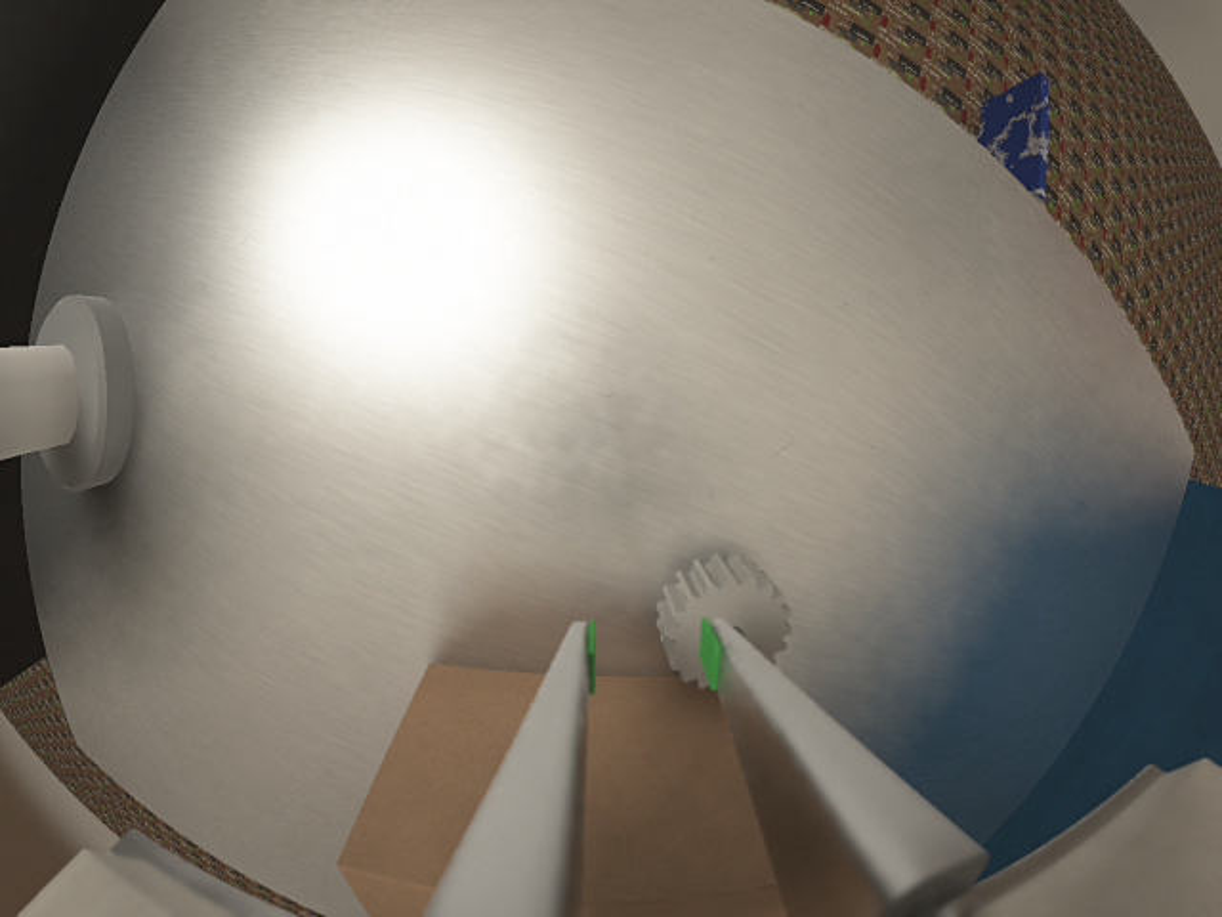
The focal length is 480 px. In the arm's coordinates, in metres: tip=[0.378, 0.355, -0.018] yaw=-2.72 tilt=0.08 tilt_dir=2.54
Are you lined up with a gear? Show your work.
Gear: at (720, 600)
Spot straight below the gripper: (630, 563)
Error right in the image ~ 0.025 m
Error up in the image ~ -0.005 m
Image right, in the arm's axes = (cos(yaw), sin(yaw)) = (cos(-2.72), sin(-2.72)) = (-0.912, -0.409)
Image up, in the arm's axes = (-sin(yaw), cos(yaw)) = (0.409, -0.912)
Move = error right * image right + error up * image up = 0.025 * (-0.912, -0.409) + (-0.005) * (0.409, -0.912) = (-0.025, -0.006) m
New position = tip + move = (0.378, 0.355) + (-0.025, -0.006) = (0.353, 0.349) m
Distance to move = sqrt((-0.025)**2 + (-0.006)**2) = 0.026 m
Lined up (within 0.02 m)? 0.026 >= 0.02, so no
